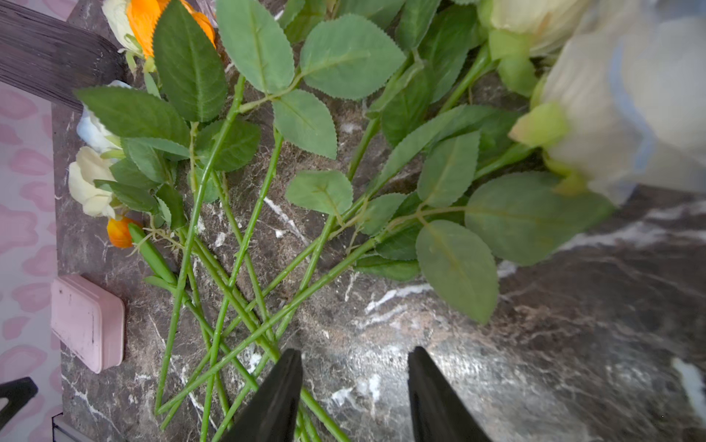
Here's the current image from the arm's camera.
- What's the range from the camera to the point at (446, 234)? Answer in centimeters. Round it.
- 14 centimeters
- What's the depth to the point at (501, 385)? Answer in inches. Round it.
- 5 inches
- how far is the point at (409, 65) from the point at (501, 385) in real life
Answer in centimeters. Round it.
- 17 centimeters
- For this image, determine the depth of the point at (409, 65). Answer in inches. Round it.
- 6 inches
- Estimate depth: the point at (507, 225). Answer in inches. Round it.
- 5 inches
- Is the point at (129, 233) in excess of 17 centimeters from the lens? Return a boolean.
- true
